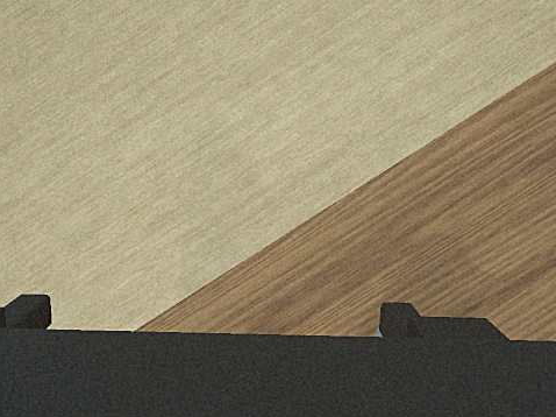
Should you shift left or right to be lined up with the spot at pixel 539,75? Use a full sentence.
Aligning the TCP with the spot at pixel 539,75 requires a shift to the right.
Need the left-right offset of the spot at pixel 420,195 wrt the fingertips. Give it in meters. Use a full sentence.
The arm's lateral step to align the jaws with the spot at pixel 420,195 is 0.117 meters right.
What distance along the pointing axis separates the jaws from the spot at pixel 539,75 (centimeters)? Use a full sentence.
The forward offset of the spot at pixel 539,75 from the gripper's fingertips along the gripper's pointing direction is 20.8 centimeters.
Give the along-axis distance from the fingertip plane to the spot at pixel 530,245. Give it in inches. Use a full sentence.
To be level with the spot at pixel 530,245, the gripper must still advance 5.5 inches.
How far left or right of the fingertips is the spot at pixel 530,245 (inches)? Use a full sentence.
To line the gripper up with the spot at pixel 530,245, it needs to move 6.7 inches right.
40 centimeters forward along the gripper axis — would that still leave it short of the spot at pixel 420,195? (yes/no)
no
